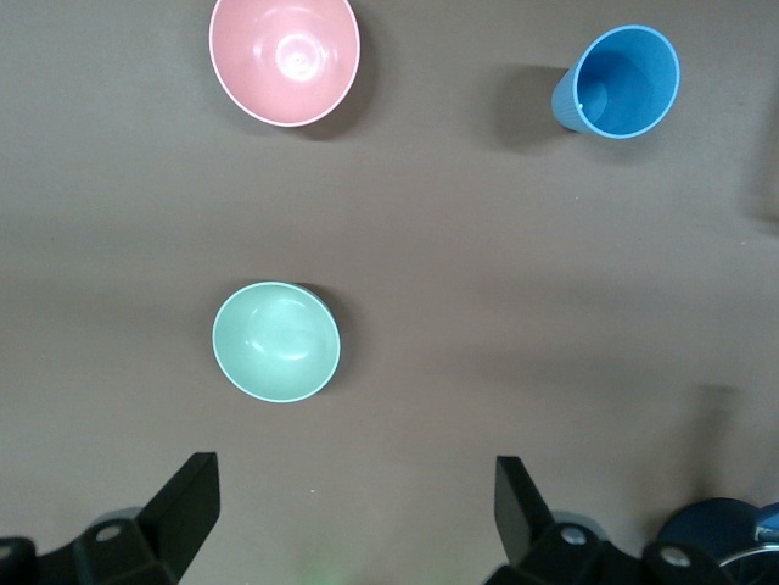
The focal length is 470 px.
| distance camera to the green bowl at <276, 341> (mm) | 545 |
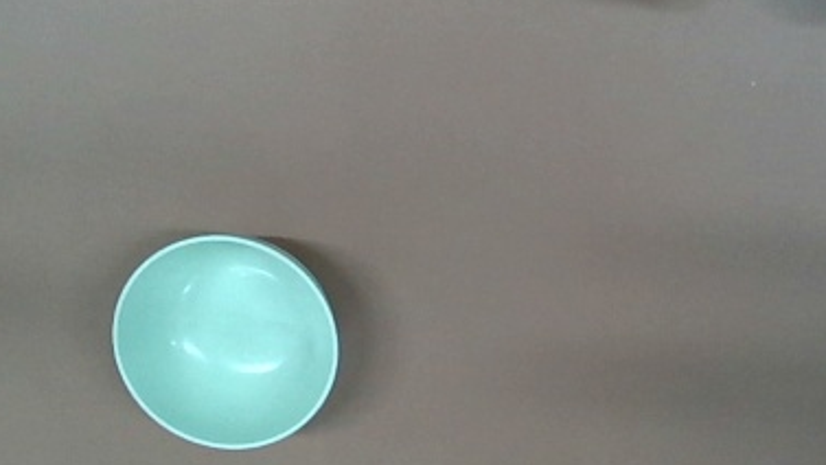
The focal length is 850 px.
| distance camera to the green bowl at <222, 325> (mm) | 552 |
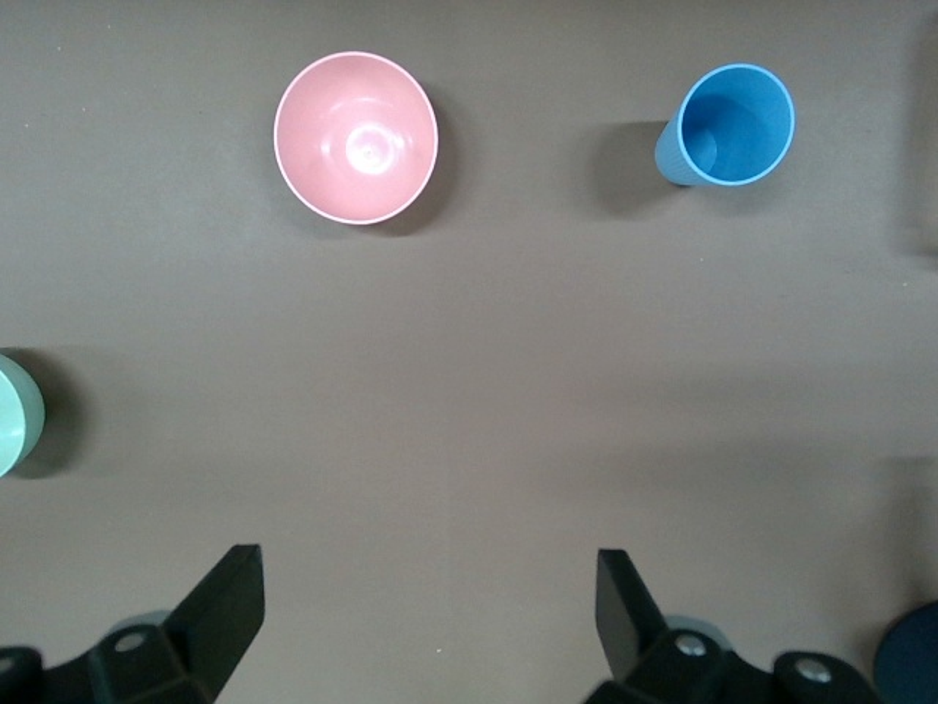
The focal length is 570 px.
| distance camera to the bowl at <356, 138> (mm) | 500 |
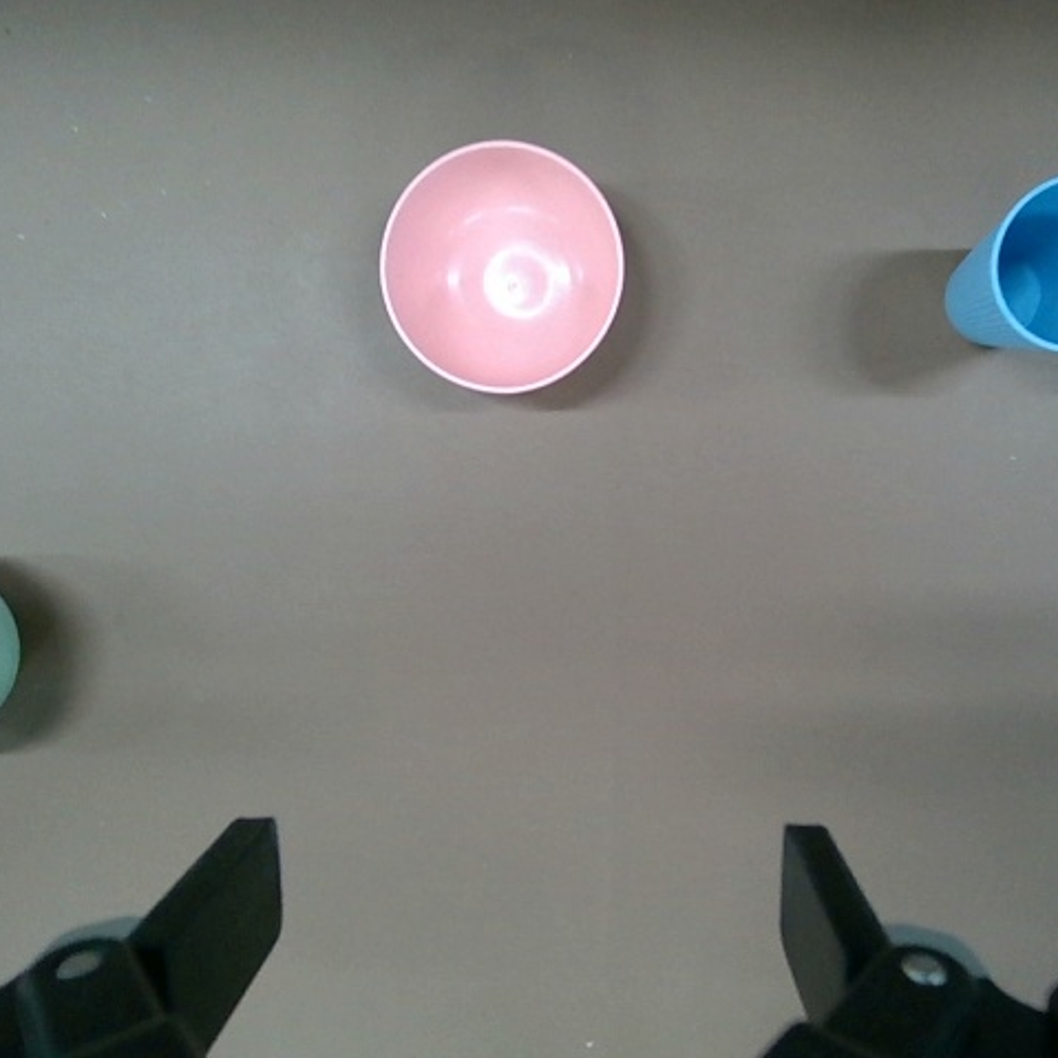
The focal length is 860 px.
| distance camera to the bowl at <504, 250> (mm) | 507 |
